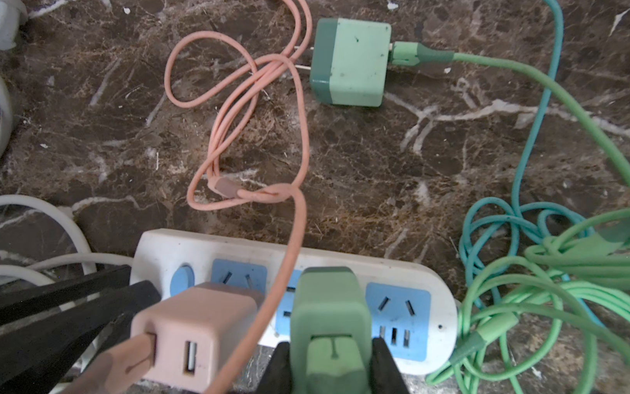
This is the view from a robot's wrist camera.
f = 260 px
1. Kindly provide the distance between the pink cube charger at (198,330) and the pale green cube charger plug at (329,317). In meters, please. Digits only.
0.058
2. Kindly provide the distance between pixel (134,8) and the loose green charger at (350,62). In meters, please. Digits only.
0.188
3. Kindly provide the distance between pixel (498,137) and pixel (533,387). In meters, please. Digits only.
0.140
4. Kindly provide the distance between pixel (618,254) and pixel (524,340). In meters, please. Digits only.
0.069
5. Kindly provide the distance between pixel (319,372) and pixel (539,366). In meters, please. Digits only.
0.156
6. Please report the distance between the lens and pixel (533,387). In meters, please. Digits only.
0.141
